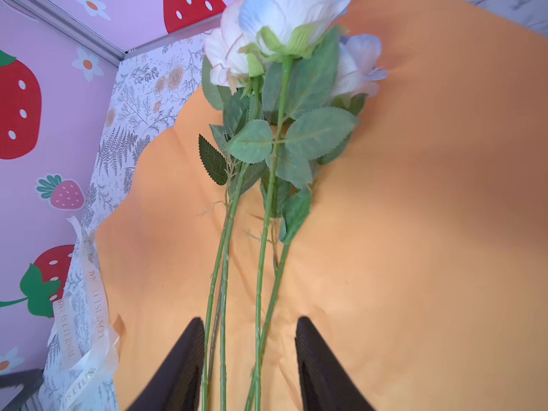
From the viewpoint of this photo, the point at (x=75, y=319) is 419 millimeters away.
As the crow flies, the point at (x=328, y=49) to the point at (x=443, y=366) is 213 millimeters.
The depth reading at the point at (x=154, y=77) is 396 millimeters.
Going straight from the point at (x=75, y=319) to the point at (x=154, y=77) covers 464 millimeters.
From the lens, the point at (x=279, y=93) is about 185 millimeters away.
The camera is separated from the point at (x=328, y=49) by 163 millimeters.
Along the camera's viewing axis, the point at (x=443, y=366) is 165 millimeters out.
